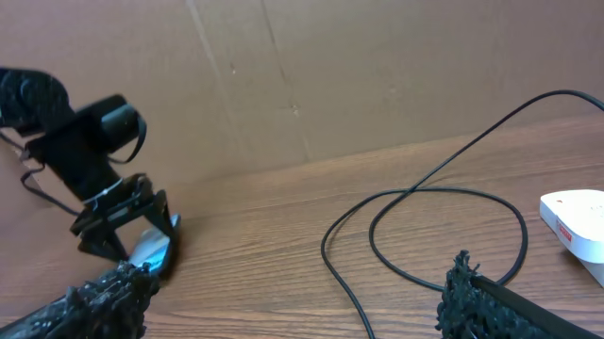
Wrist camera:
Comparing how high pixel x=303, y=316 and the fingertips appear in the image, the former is lower.
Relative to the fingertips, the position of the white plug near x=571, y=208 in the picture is higher.
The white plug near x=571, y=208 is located 33.1 centimetres from the end effector's fingertips.
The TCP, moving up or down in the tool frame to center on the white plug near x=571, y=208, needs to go 8.7 centimetres down.
